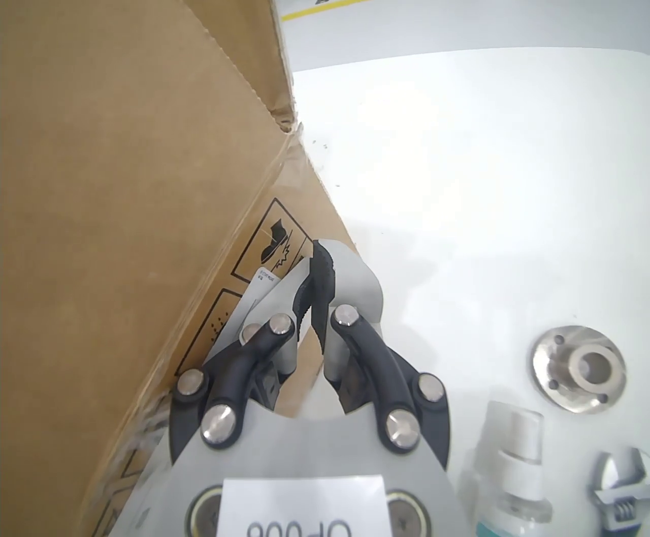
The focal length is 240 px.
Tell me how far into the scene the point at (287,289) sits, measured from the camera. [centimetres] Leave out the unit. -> 10.6
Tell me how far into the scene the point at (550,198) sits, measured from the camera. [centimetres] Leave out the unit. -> 19.1
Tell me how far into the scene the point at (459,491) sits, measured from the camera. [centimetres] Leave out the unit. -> 14.9
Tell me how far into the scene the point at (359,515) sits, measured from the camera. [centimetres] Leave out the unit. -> 4.2
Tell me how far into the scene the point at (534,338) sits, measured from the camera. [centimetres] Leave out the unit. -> 16.4
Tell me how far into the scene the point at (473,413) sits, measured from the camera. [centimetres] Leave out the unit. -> 16.2
